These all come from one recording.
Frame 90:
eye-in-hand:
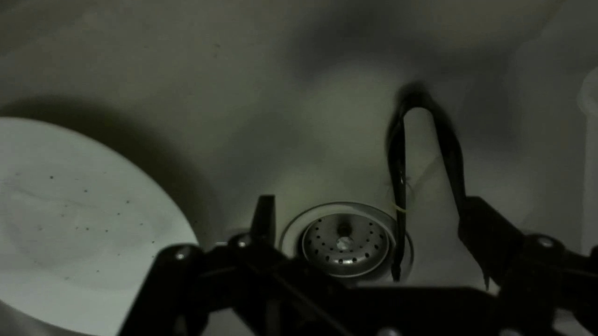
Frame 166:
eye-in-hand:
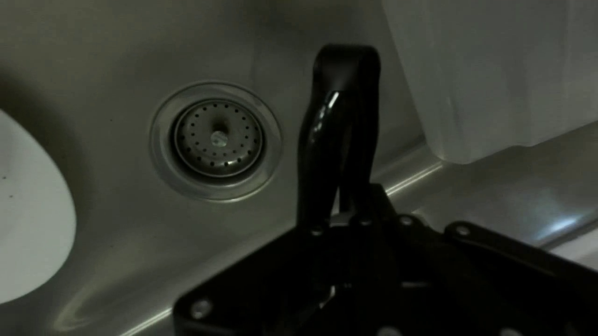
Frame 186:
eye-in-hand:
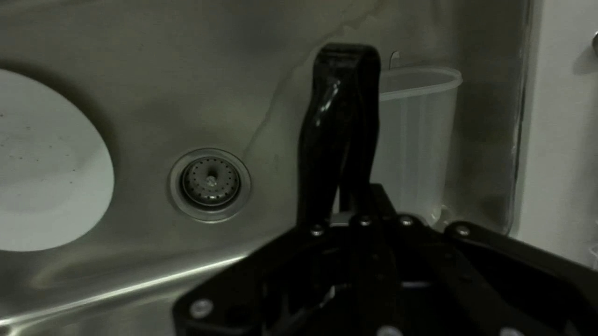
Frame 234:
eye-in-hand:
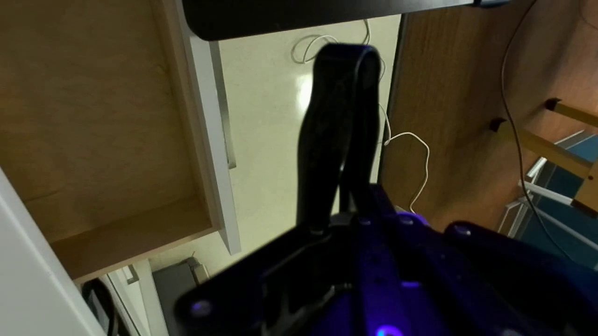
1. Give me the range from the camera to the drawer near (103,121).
About 18.2 in
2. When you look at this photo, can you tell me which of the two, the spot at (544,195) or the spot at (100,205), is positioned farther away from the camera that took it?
The spot at (544,195)
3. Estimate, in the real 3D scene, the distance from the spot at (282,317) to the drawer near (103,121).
About 17.9 in
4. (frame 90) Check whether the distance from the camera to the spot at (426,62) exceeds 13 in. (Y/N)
N
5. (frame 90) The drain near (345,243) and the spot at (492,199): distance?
About 4.9 in
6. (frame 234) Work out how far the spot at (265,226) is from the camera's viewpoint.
About 72.7 in
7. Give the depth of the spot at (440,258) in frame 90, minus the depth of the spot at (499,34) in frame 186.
-2.7 in
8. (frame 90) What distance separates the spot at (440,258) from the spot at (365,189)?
About 3.7 in
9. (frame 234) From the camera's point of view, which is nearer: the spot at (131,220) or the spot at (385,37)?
The spot at (131,220)
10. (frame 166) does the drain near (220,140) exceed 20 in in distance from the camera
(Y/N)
N
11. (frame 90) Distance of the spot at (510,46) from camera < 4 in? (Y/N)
N
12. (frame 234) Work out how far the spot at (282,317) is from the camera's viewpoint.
About 4.2 in
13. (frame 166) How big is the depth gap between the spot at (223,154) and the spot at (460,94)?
About 3.6 in
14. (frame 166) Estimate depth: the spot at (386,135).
About 12.8 in
